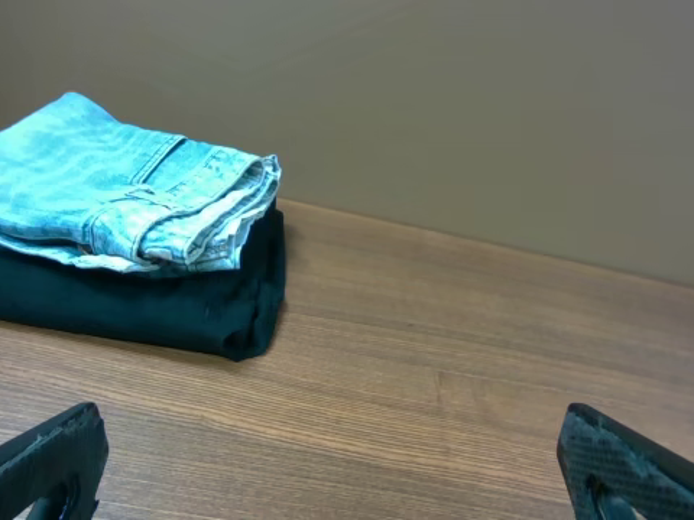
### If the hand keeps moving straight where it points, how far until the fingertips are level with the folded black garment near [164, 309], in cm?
21.2 cm

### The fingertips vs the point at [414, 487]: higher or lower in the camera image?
higher

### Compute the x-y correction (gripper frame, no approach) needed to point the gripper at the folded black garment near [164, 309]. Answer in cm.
left by 12.1 cm / down by 10.5 cm

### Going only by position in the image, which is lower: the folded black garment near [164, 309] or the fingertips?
the fingertips

